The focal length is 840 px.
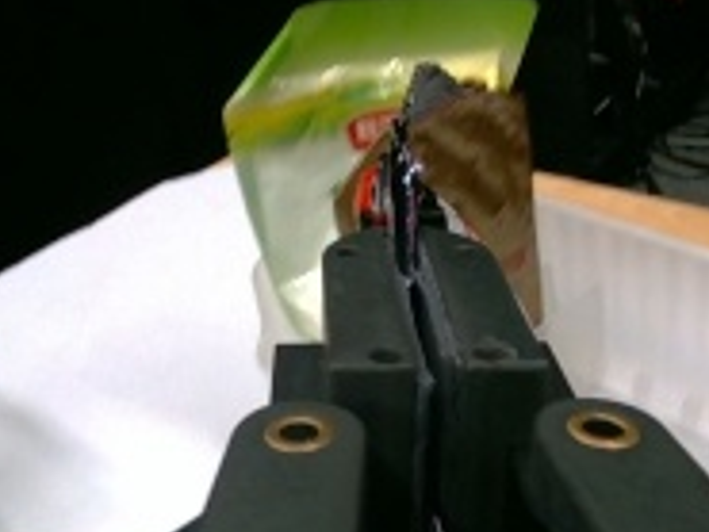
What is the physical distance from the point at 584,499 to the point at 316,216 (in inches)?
13.51

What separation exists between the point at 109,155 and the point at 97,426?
1.026 meters

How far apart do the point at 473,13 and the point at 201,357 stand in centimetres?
25.0

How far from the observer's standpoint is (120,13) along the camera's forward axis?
135.4 centimetres

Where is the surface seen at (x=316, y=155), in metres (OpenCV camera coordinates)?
(-0.019, -0.053, 0.395)

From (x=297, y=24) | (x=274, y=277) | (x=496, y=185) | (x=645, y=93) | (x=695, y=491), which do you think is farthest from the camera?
(x=645, y=93)

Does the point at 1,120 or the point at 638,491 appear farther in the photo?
the point at 1,120

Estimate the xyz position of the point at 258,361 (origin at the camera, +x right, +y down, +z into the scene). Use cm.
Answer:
(-5.5, 5.4, 47.5)

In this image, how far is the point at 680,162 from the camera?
190.7cm

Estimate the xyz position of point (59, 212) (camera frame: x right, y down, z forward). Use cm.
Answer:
(-49.0, -9.0, 136.4)

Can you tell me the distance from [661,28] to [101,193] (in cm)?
133.4

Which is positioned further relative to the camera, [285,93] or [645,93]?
[645,93]

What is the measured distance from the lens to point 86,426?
0.458 m

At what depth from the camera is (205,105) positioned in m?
1.521

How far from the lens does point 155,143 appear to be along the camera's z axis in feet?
4.807

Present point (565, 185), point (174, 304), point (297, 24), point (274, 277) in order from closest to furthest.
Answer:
1. point (297, 24)
2. point (274, 277)
3. point (174, 304)
4. point (565, 185)

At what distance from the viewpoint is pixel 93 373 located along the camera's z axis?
1.638 ft

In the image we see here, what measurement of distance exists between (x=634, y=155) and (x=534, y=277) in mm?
1651

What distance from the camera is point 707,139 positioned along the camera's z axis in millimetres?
1974

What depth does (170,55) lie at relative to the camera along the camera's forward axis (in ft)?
4.728

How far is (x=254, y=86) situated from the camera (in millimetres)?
366

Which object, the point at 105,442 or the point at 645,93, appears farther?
the point at 645,93
